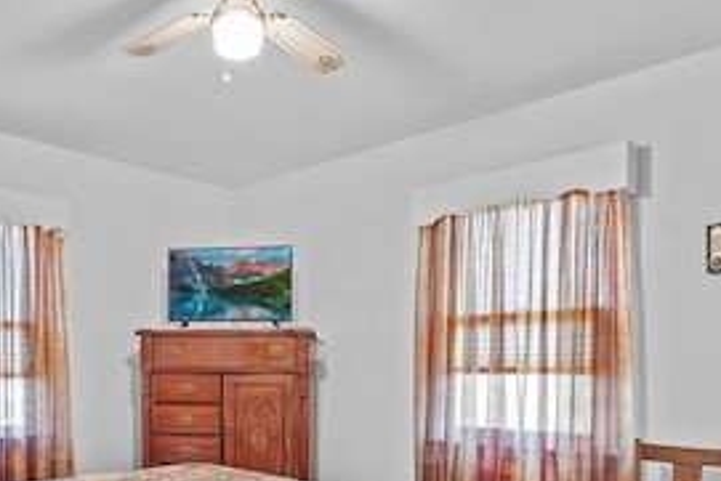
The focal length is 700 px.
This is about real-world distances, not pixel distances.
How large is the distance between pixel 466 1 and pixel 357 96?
981 mm

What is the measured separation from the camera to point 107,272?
444cm

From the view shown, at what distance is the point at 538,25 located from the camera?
10.3ft

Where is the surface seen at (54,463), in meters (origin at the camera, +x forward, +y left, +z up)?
(3.70, 1.79, -1.30)

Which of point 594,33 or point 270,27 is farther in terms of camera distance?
point 594,33

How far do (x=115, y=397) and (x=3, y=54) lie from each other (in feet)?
7.49

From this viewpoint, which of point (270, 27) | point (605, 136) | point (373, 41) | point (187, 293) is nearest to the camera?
point (270, 27)

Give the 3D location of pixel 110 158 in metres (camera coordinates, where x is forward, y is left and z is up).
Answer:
(4.50, 1.65, 0.53)

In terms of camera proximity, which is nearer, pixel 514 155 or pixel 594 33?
pixel 594 33

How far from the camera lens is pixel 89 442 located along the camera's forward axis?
4.11m

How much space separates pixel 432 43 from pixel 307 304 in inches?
81.8

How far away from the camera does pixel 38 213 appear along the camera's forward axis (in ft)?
13.0

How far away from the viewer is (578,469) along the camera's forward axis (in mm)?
3447

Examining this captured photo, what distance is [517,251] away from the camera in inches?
151

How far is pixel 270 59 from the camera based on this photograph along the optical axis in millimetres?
3309

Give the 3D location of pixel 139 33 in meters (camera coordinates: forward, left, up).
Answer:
(2.93, 0.92, 0.83)

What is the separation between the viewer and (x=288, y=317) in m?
4.57

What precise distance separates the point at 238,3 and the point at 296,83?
1216 millimetres

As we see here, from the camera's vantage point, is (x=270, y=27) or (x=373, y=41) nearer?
(x=270, y=27)

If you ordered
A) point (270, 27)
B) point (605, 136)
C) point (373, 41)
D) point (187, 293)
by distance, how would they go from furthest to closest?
point (187, 293) → point (605, 136) → point (373, 41) → point (270, 27)

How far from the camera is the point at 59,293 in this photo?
13.1ft

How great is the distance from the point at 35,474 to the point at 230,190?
2586 millimetres

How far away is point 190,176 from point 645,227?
2.94 m
